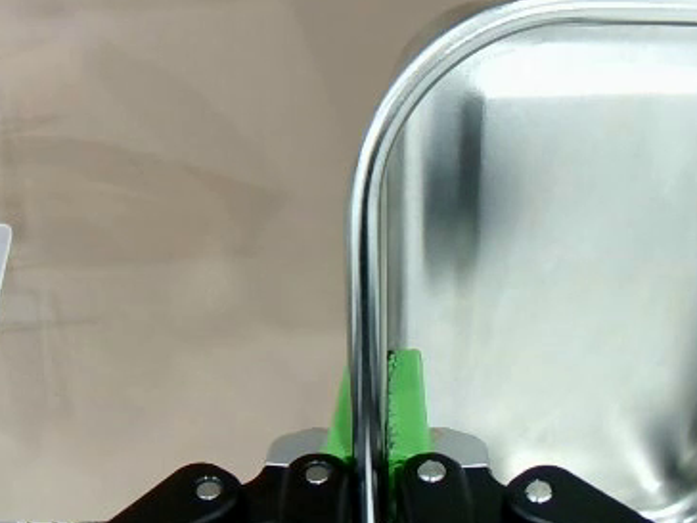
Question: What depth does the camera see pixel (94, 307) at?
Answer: around 37 cm

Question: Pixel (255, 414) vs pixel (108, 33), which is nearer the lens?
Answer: pixel (108, 33)

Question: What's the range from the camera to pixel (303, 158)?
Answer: around 35 cm

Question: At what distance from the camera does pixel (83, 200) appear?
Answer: around 35 cm

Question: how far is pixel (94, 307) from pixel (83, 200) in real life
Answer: around 6 cm

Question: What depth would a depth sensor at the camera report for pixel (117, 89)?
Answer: around 33 cm

